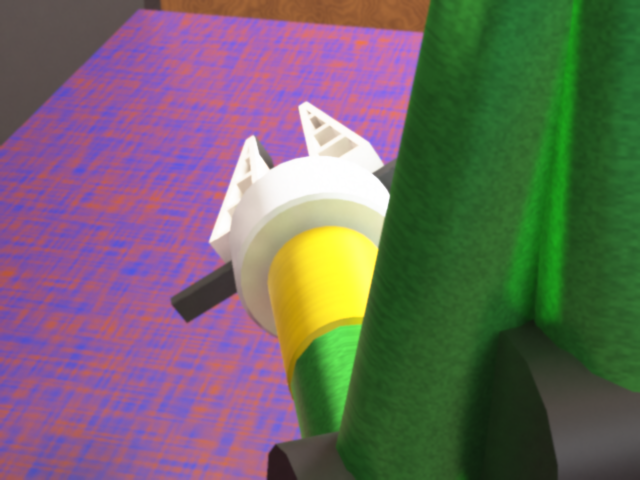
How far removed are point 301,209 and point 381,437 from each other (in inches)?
6.08

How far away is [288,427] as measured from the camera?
0.588 metres

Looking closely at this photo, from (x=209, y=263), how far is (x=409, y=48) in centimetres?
35.2

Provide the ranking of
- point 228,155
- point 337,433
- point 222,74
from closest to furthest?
point 337,433 → point 228,155 → point 222,74

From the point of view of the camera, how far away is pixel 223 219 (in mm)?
517

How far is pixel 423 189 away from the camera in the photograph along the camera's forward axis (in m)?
0.287

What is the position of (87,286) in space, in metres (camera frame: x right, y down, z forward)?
(-0.127, 0.025, 0.693)

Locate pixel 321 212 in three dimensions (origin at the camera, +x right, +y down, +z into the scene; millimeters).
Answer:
(1, -10, 458)

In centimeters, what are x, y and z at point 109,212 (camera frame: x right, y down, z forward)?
(-12.7, -1.7, 76.5)

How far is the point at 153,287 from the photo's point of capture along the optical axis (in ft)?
2.272

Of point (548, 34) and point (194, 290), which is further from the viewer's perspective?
point (194, 290)

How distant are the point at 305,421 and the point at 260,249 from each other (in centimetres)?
9.7

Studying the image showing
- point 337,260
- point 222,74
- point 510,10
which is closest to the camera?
point 510,10

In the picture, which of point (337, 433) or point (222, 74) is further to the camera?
point (222, 74)

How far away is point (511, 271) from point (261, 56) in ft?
2.337

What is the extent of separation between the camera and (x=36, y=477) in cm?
55.7

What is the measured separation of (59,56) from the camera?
0.920 meters

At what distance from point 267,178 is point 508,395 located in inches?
7.85

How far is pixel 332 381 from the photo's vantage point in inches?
14.94

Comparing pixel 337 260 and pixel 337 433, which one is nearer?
pixel 337 433

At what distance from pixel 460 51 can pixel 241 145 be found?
58.2 centimetres

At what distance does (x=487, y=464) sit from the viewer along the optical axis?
1.048 ft

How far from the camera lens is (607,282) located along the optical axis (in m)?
0.277
